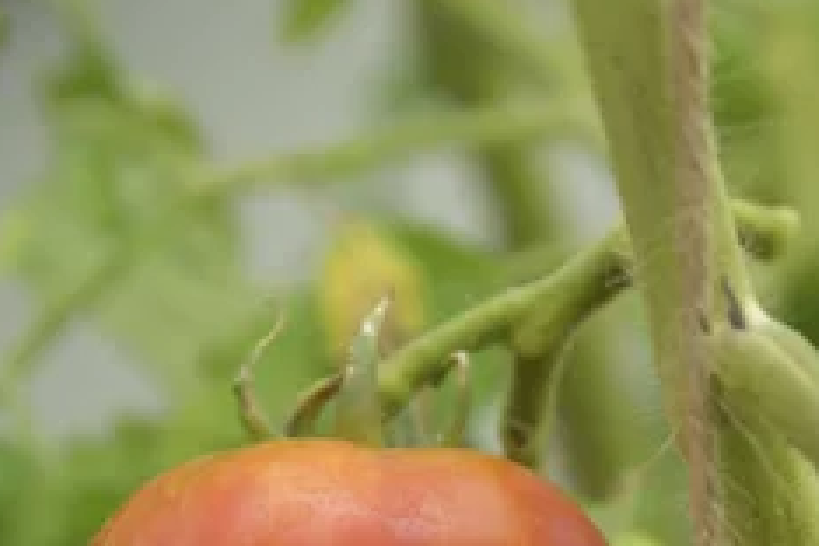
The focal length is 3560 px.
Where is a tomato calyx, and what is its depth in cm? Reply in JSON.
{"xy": [358, 393], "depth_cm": 43.1}
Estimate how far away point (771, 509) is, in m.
0.41
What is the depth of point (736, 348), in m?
0.40
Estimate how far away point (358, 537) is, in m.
0.40
